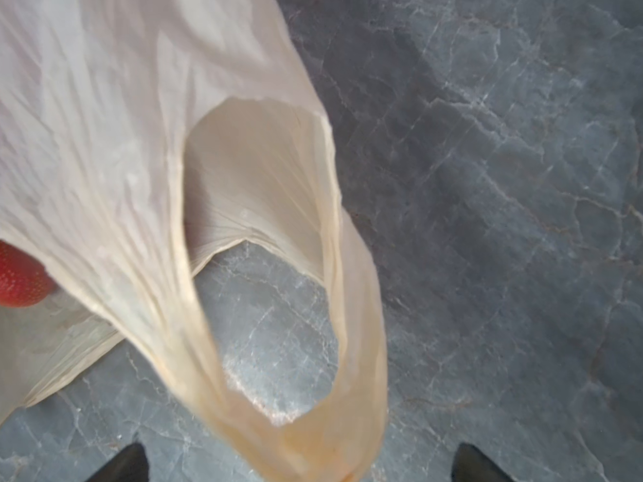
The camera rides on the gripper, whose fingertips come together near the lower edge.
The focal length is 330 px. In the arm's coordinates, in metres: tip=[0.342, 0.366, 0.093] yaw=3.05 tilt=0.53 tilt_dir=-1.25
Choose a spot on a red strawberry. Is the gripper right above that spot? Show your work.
Red strawberry: at (15, 282)
Where the gripper would land: (329, 380)
Offset right in the image ≈ -0.182 m
Offset up in the image ≈ 0.050 m
Image right, in the arm's axes = (cos(yaw), sin(yaw)) = (cos(3.05), sin(3.05)) = (-0.996, 0.091)
Image up, in the arm's axes = (-sin(yaw), cos(yaw)) = (-0.091, -0.996)
Move = offset right · image right + offset up · image up = -0.182 · (-0.996, 0.091) + 0.050 · (-0.091, -0.996) = (0.177, -0.066) m
Target = tip + move = (0.342, 0.366) + (0.177, -0.066) = (0.519, 0.300) m
Distance to move = √(0.177² + (-0.066)²) = 0.189 m
Lined up (within 0.02 m)? 0.189 ≥ 0.02, so no
